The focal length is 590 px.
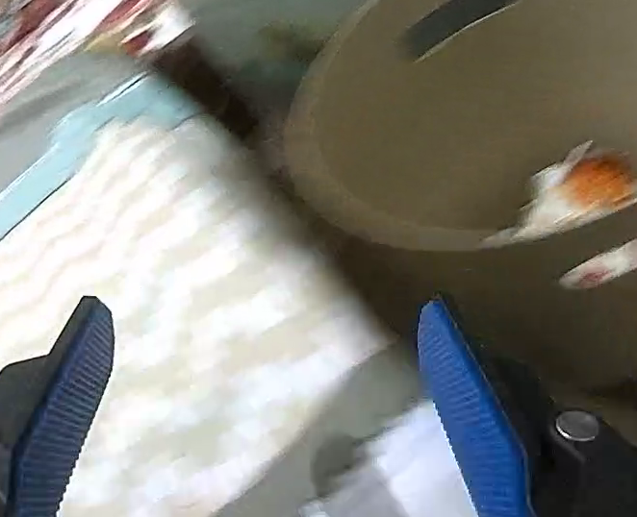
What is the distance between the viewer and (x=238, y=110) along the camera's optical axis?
65.2 centimetres

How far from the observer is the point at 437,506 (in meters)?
0.124

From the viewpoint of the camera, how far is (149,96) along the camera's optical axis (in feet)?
1.366

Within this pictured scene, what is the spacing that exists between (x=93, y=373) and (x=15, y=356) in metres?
0.172

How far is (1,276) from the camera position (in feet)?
1.009

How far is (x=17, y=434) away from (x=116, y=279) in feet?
0.580

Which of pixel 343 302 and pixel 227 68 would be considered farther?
pixel 227 68

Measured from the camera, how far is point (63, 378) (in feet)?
0.291

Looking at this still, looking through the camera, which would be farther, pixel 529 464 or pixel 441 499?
pixel 441 499

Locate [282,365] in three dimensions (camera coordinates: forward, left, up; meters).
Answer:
(0.171, 0.010, -0.031)

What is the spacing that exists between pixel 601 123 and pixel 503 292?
6.98 inches

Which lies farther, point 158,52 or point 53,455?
point 158,52

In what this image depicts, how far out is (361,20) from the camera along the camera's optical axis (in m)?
0.298

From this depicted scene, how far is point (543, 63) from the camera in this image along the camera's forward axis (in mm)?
316

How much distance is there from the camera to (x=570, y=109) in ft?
1.059

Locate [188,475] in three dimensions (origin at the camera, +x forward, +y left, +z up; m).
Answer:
(0.163, 0.036, -0.064)

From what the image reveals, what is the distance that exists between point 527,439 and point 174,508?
114mm

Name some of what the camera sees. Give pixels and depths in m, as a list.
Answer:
- beige bin [456,261]: 0.190 m
